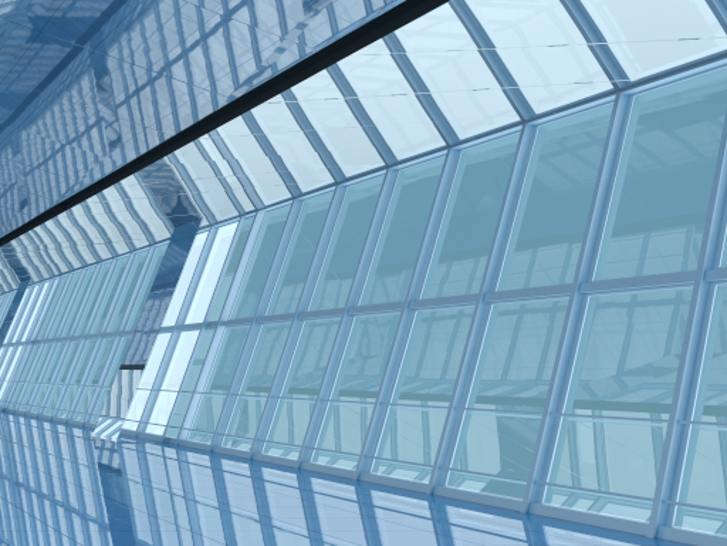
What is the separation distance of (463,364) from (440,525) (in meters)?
3.91

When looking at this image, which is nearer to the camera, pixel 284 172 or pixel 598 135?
pixel 284 172

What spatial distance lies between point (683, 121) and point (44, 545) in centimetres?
4274

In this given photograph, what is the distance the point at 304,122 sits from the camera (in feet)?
42.1

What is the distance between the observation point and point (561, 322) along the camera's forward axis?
4226 centimetres

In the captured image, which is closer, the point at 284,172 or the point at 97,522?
the point at 97,522

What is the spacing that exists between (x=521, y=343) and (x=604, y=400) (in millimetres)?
3864

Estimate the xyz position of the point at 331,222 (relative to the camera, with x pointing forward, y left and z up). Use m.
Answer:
(20.90, 0.54, 0.89)

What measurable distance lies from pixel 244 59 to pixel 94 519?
3.85m

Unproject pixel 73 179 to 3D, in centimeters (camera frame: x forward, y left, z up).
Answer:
(1632, 392, 125)

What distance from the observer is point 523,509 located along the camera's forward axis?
12.8 meters

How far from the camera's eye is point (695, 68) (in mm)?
12571

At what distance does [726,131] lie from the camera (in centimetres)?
1176

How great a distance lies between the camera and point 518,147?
1548 cm

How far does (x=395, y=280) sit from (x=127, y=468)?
78.1 ft

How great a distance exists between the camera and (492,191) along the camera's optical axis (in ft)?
140

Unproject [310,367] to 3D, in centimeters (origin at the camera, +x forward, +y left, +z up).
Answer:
(3862, 164, -274)

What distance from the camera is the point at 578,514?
39.6 ft

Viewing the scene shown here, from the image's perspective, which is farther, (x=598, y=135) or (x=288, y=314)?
(x=598, y=135)

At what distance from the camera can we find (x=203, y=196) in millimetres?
19961

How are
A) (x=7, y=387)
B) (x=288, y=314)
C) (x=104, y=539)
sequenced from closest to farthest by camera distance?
(x=104, y=539), (x=288, y=314), (x=7, y=387)

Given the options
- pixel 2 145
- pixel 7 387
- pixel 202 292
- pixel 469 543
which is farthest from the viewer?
pixel 7 387

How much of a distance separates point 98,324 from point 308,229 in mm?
16901
